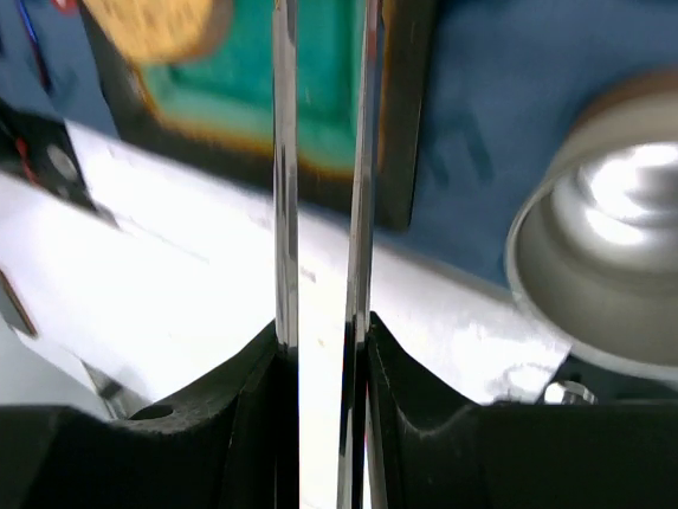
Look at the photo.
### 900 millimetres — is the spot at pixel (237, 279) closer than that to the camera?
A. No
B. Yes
B

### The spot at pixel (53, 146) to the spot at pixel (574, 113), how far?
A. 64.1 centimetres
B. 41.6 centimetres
B

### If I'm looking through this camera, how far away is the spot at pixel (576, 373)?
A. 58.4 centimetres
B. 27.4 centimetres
B

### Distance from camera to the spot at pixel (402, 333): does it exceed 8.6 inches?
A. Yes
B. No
A

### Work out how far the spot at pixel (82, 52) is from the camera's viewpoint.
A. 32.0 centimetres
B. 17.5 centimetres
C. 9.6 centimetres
A

